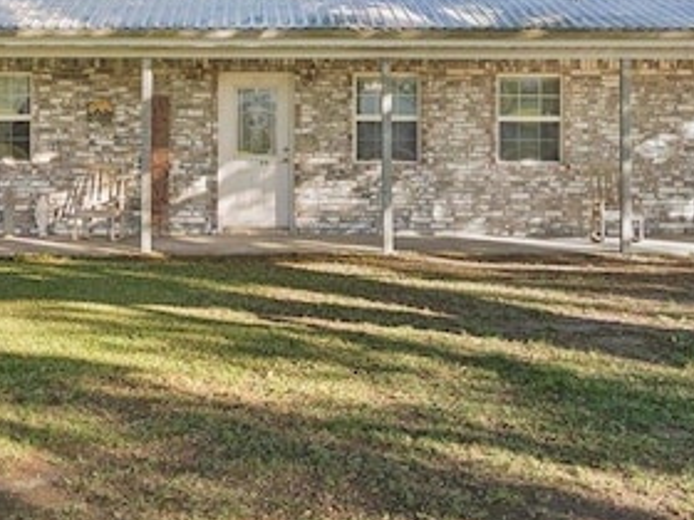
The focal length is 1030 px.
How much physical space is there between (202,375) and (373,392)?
41.6 inches

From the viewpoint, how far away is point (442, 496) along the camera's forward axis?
4246 mm

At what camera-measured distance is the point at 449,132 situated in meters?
13.7

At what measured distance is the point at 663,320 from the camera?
831 centimetres

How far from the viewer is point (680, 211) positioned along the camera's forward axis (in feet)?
46.2

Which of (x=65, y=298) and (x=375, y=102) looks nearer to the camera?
(x=65, y=298)

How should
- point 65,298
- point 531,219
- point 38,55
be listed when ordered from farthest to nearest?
1. point 531,219
2. point 38,55
3. point 65,298

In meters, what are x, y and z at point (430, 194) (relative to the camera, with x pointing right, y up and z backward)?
(1.09, 0.89, -13.75)

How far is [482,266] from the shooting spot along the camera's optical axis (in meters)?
11.3

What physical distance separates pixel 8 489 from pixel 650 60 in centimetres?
1117

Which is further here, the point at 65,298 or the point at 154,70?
the point at 154,70

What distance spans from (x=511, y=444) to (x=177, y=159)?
30.4 feet

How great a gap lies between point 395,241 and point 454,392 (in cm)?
719

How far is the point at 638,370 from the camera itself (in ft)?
21.6

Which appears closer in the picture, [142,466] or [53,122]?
[142,466]

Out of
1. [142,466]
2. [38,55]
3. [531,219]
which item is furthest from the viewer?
[531,219]

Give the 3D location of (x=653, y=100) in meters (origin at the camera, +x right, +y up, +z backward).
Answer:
(4.03, 2.14, -13.79)

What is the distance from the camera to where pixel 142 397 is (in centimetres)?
565

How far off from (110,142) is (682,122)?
758 cm

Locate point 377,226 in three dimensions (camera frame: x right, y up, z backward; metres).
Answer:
(0.40, 0.46, -13.60)

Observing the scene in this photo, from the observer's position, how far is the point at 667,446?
16.5 ft

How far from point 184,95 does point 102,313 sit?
5780 mm

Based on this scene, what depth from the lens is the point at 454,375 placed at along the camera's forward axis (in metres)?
6.32
